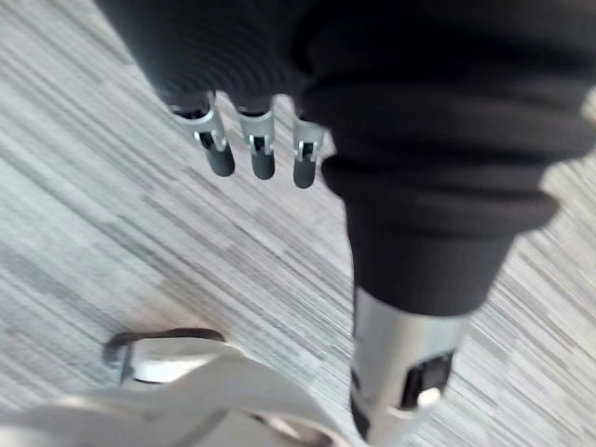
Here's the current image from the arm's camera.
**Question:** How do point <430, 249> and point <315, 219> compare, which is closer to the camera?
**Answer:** Point <430, 249>

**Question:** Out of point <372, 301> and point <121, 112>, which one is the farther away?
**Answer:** Point <121, 112>

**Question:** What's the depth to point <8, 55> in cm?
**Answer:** 52cm

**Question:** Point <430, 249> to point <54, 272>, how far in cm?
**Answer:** 62cm

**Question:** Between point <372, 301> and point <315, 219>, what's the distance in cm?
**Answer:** 56cm

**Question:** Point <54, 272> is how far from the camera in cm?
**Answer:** 48cm

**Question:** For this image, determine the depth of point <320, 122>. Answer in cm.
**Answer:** 7cm

